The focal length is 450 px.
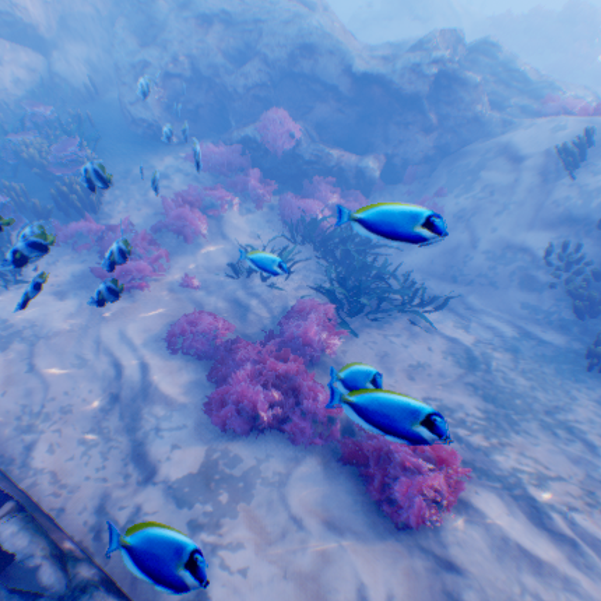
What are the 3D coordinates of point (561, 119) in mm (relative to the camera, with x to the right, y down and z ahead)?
(6532, -4530, 11877)

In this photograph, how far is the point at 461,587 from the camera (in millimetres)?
4325

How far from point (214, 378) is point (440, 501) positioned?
4011 mm

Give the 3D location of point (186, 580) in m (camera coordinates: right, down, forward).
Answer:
(-0.61, 1.50, 2.30)

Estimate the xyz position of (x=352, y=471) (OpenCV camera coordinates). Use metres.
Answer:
(0.67, 2.26, 5.82)

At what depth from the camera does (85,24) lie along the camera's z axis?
52.6 feet

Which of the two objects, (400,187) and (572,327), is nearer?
(572,327)

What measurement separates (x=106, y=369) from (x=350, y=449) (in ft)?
14.8

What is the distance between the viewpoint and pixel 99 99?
15142 mm

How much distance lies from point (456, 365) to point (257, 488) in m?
4.54

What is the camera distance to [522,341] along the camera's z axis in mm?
9233

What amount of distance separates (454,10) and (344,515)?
3377cm

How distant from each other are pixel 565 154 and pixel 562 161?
6.1 inches

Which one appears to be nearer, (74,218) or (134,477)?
(134,477)

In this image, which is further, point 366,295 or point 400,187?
point 400,187

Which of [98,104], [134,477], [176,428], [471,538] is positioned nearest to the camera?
[471,538]

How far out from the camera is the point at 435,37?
48.4ft

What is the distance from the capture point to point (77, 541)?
5.01 metres

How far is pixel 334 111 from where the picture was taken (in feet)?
45.0

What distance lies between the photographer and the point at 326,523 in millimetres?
5109

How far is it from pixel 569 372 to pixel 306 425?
208 inches

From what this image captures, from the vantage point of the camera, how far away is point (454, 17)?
97.4ft

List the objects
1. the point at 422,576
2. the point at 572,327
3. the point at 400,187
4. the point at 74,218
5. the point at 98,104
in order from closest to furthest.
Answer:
the point at 422,576
the point at 572,327
the point at 74,218
the point at 400,187
the point at 98,104
